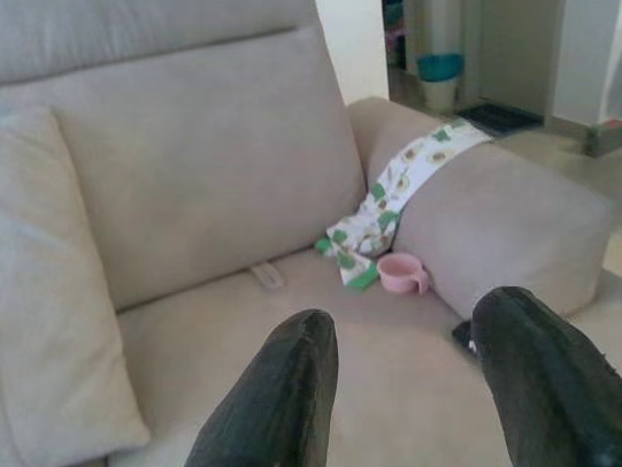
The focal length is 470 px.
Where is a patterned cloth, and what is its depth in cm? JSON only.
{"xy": [391, 204], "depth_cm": 87.4}
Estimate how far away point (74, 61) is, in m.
0.749
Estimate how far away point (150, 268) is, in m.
0.862
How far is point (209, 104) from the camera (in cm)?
84.3
